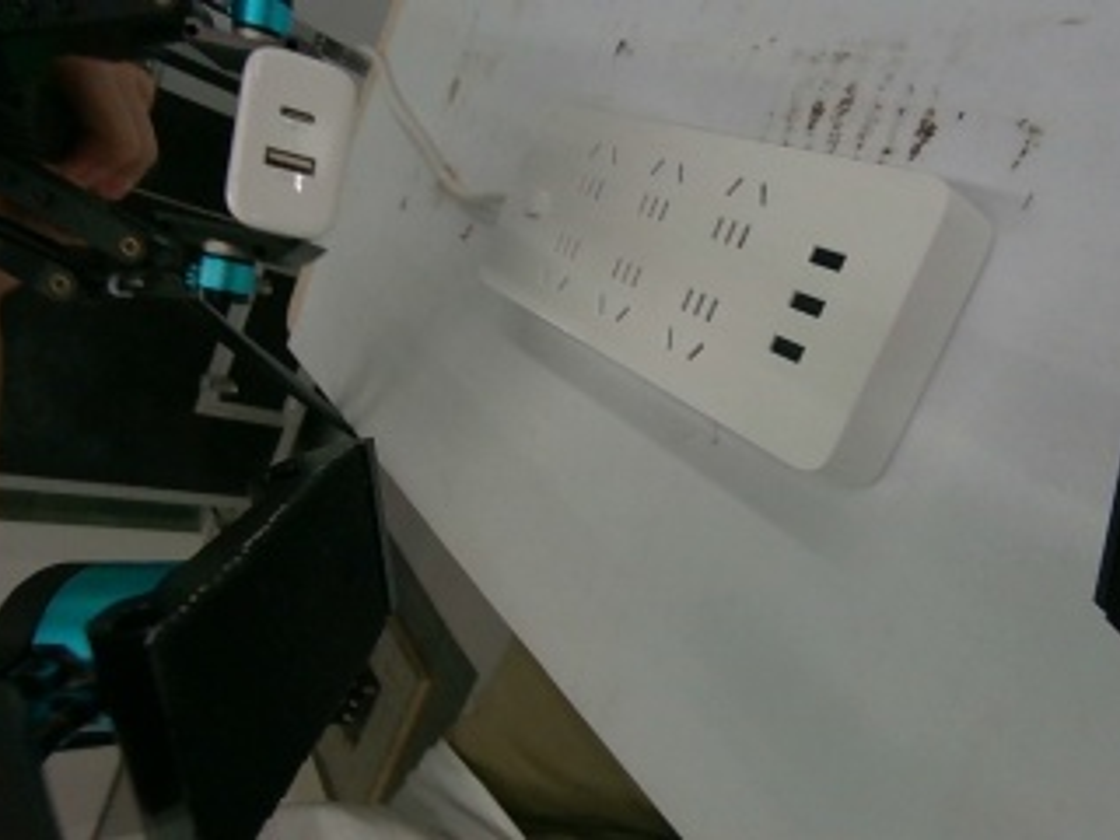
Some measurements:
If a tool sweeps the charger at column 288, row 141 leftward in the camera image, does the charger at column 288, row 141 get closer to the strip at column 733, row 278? no
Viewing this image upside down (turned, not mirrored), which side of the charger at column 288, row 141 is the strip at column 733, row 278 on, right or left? left
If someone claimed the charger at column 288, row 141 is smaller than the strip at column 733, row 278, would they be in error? no
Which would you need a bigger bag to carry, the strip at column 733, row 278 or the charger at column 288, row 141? the strip
